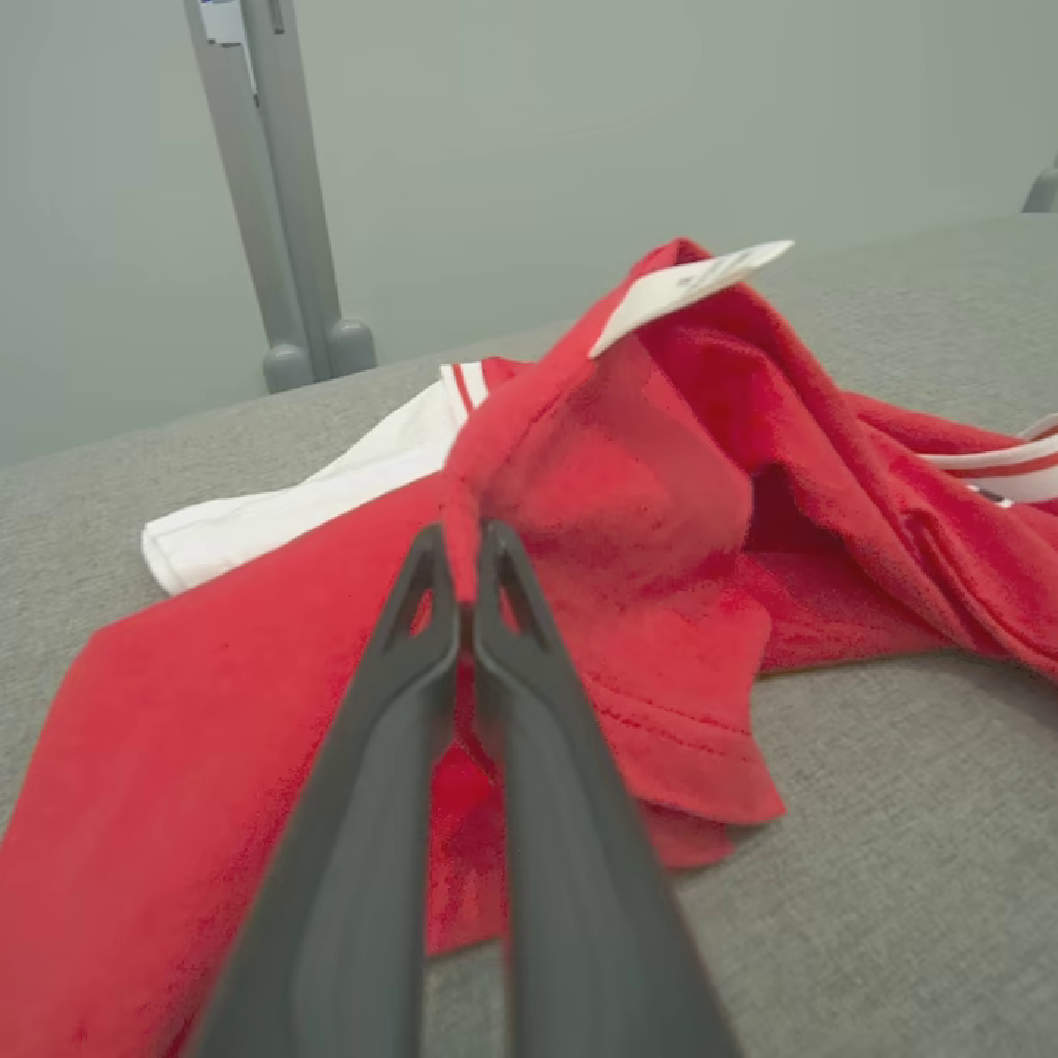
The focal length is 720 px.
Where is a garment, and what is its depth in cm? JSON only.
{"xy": [783, 578], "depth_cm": 19.7}
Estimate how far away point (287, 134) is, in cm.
53.7
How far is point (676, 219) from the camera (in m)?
0.709
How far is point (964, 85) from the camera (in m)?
0.735
